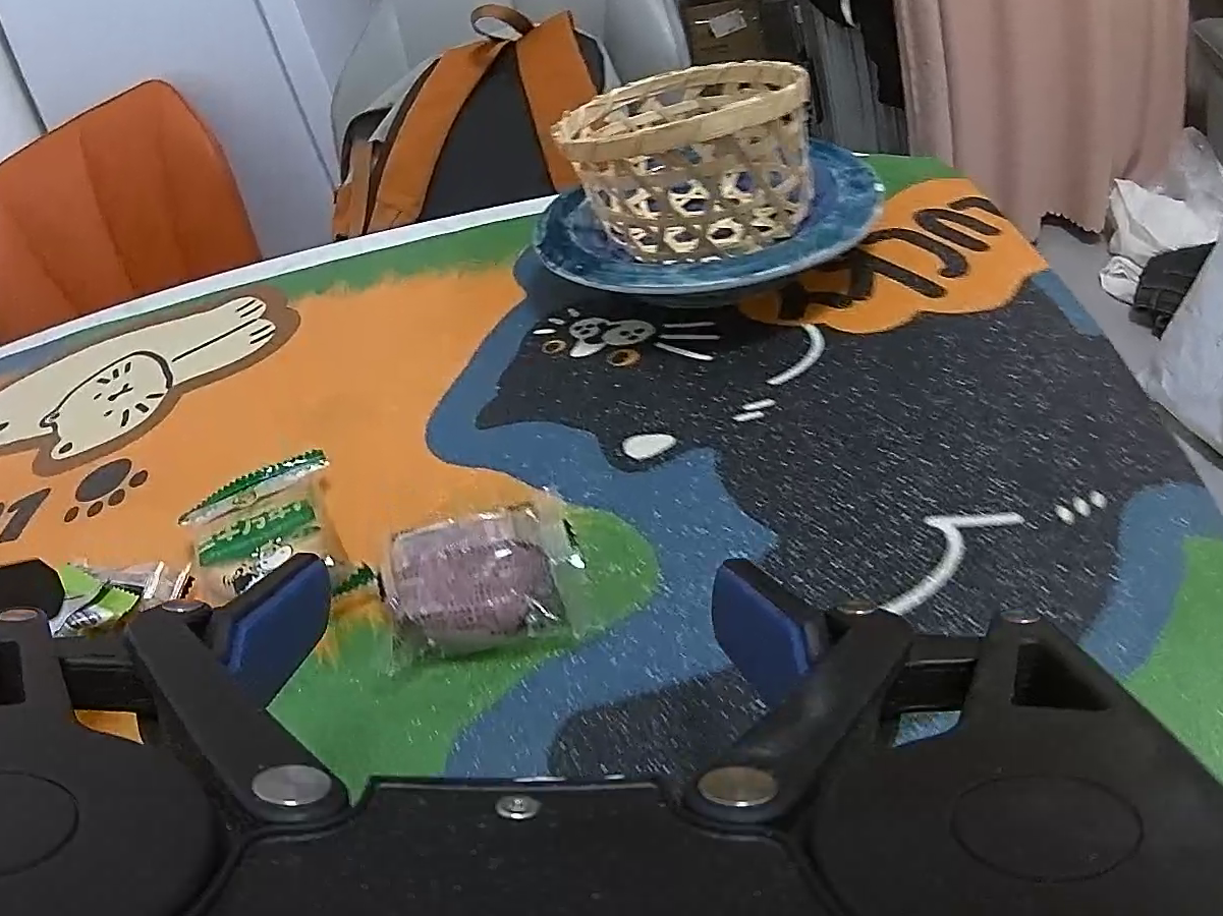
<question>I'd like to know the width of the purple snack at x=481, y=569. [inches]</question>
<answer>about 1.9 inches</answer>
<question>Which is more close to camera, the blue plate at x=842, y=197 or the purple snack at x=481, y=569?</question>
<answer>the purple snack</answer>
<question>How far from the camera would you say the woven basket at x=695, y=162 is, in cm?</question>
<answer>about 26.7 centimeters</answer>
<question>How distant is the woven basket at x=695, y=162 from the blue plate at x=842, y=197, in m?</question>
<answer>about 0.079 meters</answer>
